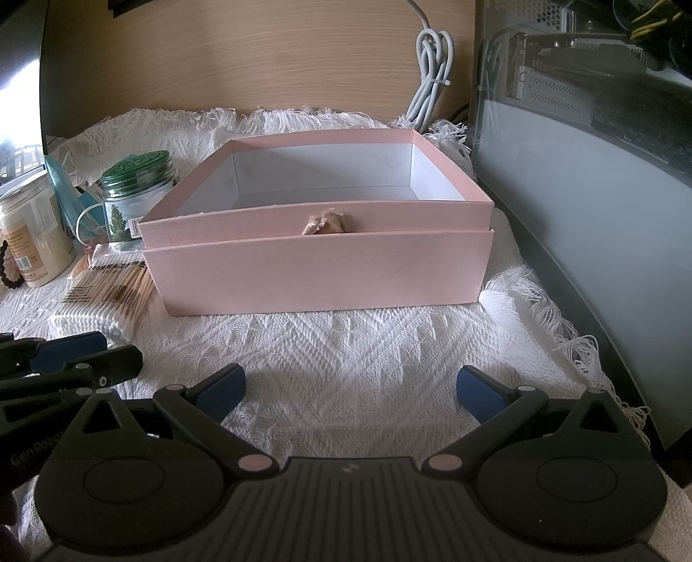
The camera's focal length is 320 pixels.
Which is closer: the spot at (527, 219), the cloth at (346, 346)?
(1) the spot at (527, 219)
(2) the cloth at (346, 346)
(2)
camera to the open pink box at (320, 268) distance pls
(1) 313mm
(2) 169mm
(2)
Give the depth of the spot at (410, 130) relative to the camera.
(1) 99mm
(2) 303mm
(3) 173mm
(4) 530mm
(2)
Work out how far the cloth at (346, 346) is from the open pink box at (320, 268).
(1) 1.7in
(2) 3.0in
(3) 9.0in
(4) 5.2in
(1)
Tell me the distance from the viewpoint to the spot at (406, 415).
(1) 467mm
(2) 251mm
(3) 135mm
(3)
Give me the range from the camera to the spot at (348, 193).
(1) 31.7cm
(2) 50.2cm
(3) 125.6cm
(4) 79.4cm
(1)
